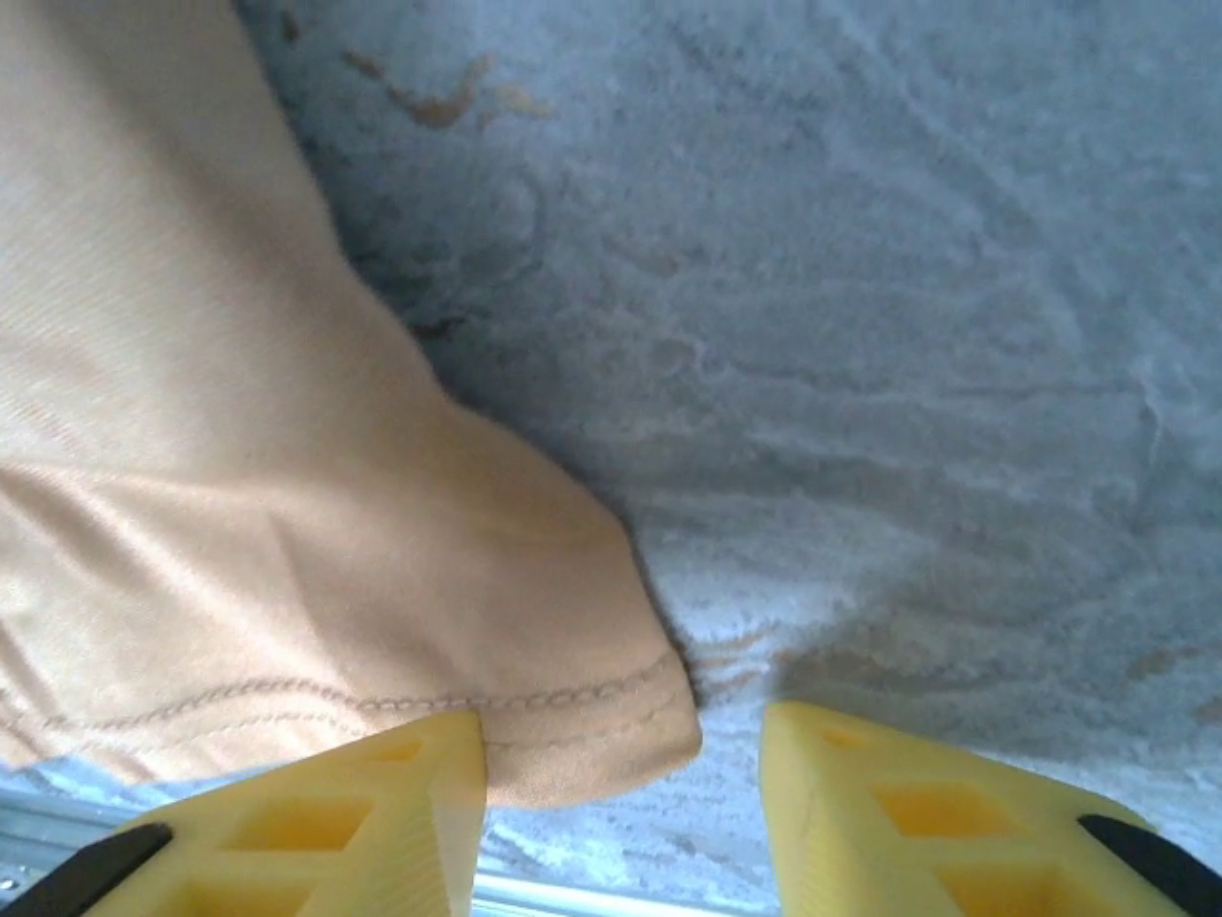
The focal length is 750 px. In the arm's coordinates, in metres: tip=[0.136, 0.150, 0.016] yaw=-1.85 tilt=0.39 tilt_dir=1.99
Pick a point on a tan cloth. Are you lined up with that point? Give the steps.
Tan cloth: at (273, 554)
Where the gripper would land: (622, 741)
Offset right in the image ≈ -0.043 m
Offset up in the image ≈ 0.022 m
Image right, in the arm's axes = (cos(yaw), sin(yaw)) = (cos(-1.85), sin(-1.85)) = (-0.276, -0.961)
Image up, in the arm's axes = (-sin(yaw), cos(yaw)) = (0.961, -0.276)
Move = offset right · image right + offset up · image up = -0.043 · (-0.276, -0.961) + 0.022 · (0.961, -0.276) = (0.033, 0.035) m
Goal = tip + move = (0.136, 0.150) + (0.033, 0.035) = (0.169, 0.185) m
Distance to move = √(0.033² + 0.035²) = 0.048 m
Lined up (within 0.02 m)? 0.048 ≥ 0.02, so no
